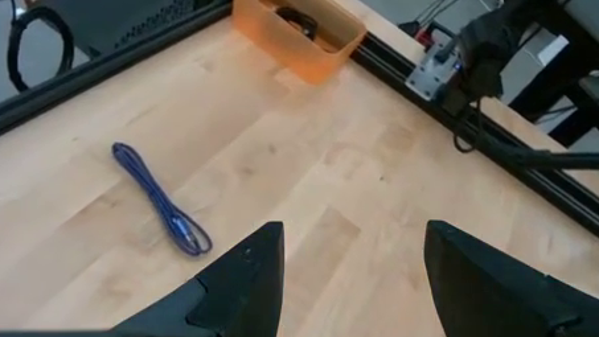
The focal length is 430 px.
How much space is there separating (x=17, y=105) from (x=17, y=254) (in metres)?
0.155

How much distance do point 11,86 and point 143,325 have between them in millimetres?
1653

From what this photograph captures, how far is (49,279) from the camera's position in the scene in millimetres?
369

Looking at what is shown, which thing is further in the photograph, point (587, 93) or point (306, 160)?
point (587, 93)

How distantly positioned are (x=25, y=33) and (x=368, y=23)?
1.303 meters

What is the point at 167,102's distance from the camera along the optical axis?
0.523 meters

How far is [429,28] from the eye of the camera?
5.554 feet

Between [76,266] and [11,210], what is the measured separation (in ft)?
0.256

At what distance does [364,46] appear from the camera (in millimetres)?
731

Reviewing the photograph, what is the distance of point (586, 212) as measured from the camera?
2.209 feet

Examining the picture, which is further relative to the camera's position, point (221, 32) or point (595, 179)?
point (595, 179)

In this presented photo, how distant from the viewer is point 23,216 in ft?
1.282

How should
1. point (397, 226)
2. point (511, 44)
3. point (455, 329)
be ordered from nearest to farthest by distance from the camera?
point (455, 329) < point (397, 226) < point (511, 44)

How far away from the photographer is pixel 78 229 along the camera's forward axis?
401 mm

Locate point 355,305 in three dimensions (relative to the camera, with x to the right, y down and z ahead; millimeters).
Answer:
(59, 146, 453)

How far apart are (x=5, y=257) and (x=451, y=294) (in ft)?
1.303

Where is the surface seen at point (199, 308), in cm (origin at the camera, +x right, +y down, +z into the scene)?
(-1.5, 2.0, 6.3)

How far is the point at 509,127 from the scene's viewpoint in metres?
0.754

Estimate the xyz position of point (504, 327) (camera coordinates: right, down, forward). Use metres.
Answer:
(0.034, 0.026, 0.069)

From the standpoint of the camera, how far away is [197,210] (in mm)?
455

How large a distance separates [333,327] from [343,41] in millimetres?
443

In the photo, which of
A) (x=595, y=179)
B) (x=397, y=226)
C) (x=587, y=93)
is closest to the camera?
(x=397, y=226)

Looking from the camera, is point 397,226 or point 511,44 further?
point 511,44
